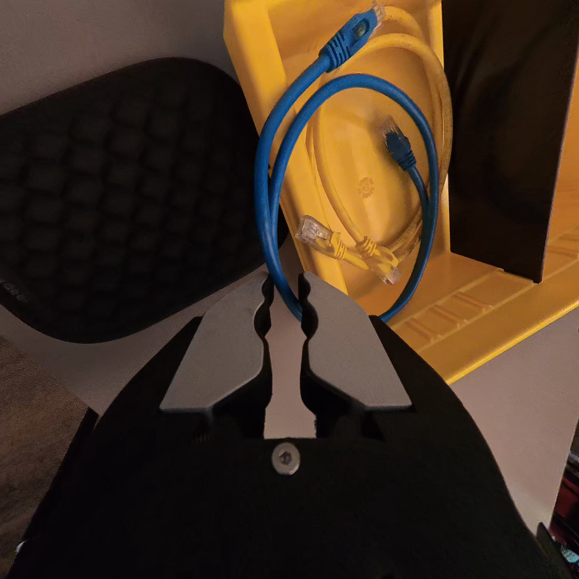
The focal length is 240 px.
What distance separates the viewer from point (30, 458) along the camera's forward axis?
908mm

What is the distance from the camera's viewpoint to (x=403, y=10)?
140 mm

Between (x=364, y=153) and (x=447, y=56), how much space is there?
3.21 inches

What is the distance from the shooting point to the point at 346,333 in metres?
0.087

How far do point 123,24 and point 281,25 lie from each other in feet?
0.272

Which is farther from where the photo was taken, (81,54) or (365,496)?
(81,54)

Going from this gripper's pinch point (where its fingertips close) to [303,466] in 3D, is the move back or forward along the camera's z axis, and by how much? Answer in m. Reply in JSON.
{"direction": "back", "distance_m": 0.096}

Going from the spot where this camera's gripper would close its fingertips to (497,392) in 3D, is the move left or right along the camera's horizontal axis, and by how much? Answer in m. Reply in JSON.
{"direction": "right", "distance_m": 0.375}

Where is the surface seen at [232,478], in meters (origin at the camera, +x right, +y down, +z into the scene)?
(-0.011, 0.037, 0.047)

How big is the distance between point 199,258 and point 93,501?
128mm

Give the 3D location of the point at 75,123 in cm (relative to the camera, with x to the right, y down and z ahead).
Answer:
(-10.4, -8.1, 11.8)

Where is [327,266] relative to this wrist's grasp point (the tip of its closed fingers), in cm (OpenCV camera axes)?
(2.5, -0.8, 0.5)

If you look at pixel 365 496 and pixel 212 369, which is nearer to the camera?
pixel 365 496

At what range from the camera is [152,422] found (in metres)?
0.060

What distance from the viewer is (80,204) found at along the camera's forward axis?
0.130 m

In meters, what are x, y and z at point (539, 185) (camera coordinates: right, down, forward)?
(0.157, -0.066, 0.153)

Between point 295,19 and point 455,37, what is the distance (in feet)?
0.398

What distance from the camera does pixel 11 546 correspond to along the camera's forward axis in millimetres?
1000

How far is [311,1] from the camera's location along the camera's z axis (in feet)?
0.354

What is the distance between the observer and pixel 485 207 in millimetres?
190

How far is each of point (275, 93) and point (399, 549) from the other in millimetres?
154

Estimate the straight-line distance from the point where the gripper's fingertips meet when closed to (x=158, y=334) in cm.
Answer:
11.4

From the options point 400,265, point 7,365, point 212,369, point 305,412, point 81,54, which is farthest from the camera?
point 7,365

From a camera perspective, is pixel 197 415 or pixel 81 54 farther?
pixel 81 54

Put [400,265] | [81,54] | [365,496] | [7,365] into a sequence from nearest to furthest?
[365,496] < [81,54] < [400,265] < [7,365]

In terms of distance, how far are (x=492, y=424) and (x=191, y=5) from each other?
709mm

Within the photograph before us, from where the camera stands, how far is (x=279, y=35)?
0.398 ft
